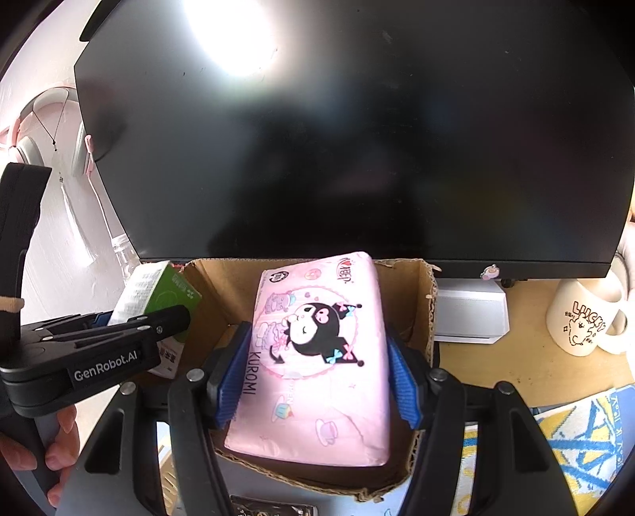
Relative to the camera, the point at (250, 176) is deeper than the point at (176, 321) by 3.8 cm.
The point at (345, 302) is at a depth of 10.8 cm.
Measured point to point, the point at (250, 176) and the point at (378, 420) are 17.8 cm apart.
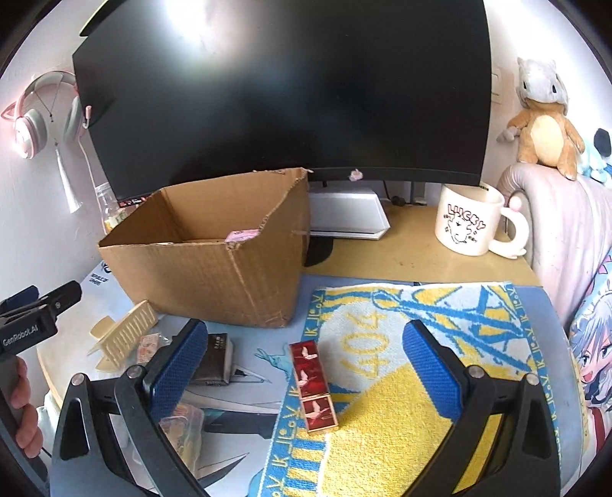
Relative to the camera, the point at (122, 237) is deeper than the point at (308, 431) by 12.2 cm.
The point at (308, 274) is at a depth of 28.0 cm.
Measured point to point, the point at (413, 317) and the point at (122, 237) are 35.7 cm apart.
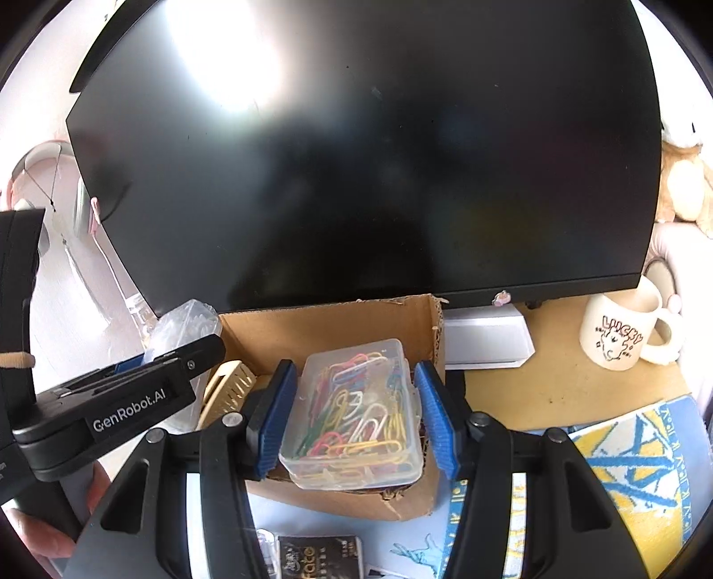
Relative to the camera, the point at (285, 283) is deeper than the point at (574, 200) by 10.0 cm.
The point at (297, 483) is at a depth of 9.0 cm.
Measured point to point, the point at (366, 351) and the point at (288, 191) are 13.2 cm apart.
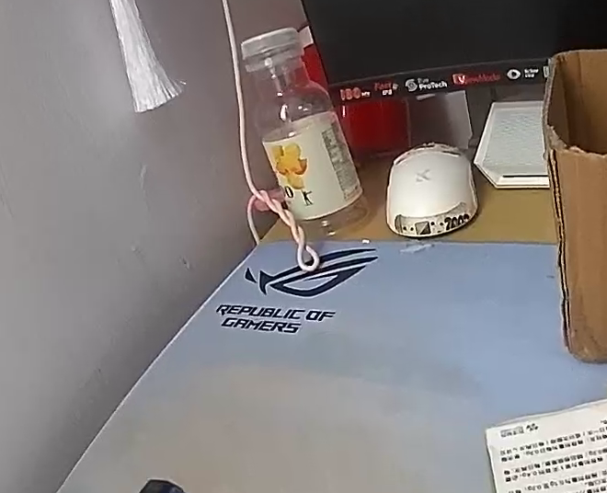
The point at (173, 40) is at a depth of 40.9 cm.
Measured point to point, the point at (173, 40) and the point at (428, 64) are 19.5 cm apart.
